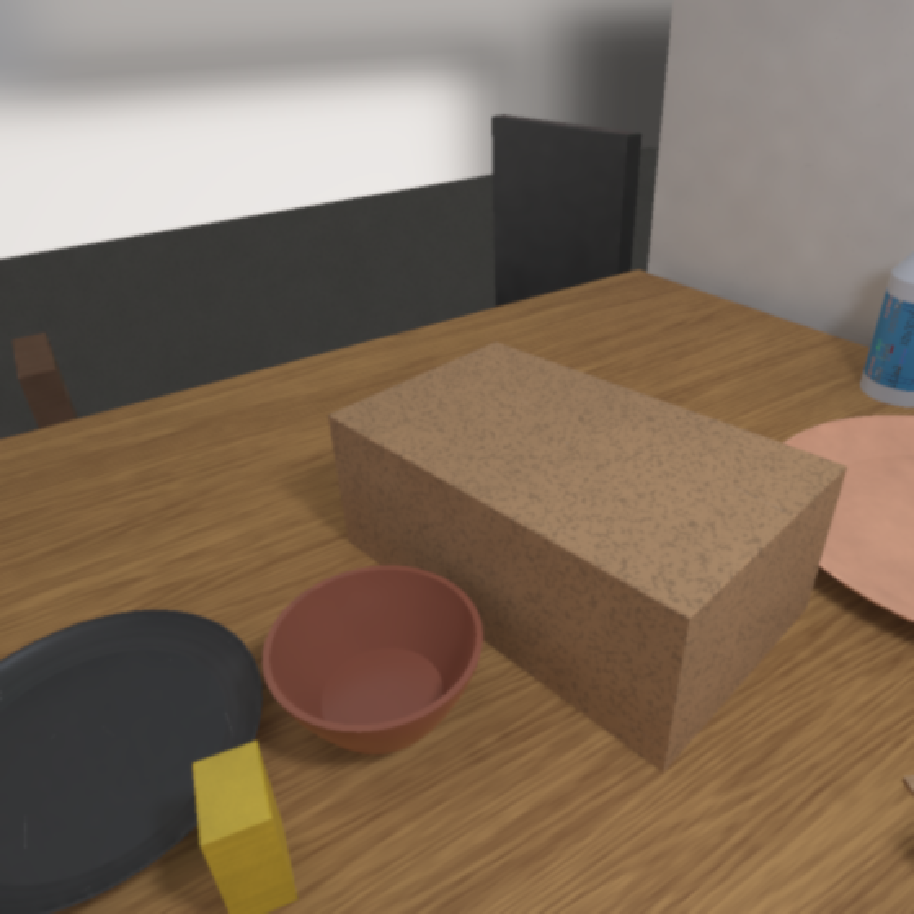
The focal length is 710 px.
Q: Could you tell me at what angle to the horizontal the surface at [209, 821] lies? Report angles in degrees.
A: 0 degrees.
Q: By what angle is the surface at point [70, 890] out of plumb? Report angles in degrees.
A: 63 degrees.
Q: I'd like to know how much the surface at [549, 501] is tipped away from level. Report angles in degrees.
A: 0 degrees.
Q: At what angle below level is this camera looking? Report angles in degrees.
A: 32 degrees.
